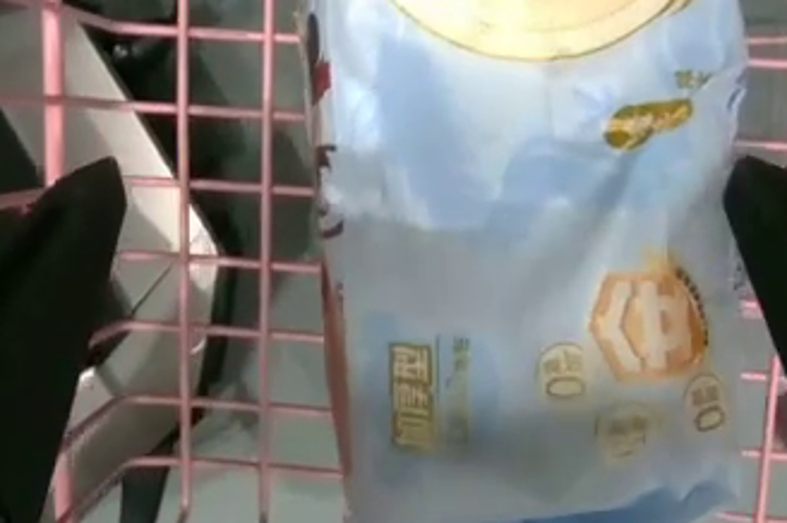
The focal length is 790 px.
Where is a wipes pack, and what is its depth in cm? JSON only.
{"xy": [529, 214], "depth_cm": 13.1}
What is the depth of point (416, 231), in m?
0.134
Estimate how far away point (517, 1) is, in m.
0.132
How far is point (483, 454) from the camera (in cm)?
13.2
